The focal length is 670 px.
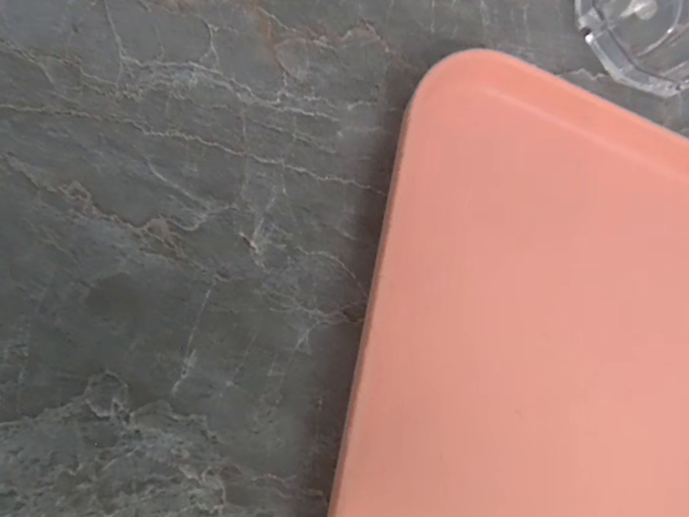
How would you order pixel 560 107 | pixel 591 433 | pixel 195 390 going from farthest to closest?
pixel 560 107 > pixel 591 433 > pixel 195 390

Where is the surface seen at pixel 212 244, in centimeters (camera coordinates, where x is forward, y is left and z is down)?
(19.1, 3.9, -0.4)

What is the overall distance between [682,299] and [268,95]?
164mm

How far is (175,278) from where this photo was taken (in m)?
0.184

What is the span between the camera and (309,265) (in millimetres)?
200

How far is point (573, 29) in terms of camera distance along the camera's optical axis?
26.6 centimetres

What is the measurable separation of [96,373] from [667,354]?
0.191 m

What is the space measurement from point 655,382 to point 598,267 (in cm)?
4.2

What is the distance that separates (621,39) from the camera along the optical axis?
0.258m

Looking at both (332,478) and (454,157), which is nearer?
(332,478)

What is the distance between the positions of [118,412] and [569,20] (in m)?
0.214

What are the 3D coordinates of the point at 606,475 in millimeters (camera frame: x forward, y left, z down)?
(220, -84, 66)

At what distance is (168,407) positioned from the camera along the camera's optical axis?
6.91 inches

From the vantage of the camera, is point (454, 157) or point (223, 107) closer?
point (223, 107)

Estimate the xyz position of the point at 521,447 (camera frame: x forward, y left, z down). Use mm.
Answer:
(210, -54, 55)

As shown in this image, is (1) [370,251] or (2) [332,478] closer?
(2) [332,478]

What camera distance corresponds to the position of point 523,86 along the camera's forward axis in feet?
0.775

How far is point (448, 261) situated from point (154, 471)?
0.106m

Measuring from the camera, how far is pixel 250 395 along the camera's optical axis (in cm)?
18.5

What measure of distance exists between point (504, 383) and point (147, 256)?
115mm

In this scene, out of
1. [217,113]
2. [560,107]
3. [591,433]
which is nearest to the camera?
[217,113]

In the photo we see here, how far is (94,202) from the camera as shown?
18.1cm

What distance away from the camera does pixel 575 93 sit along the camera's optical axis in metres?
0.237
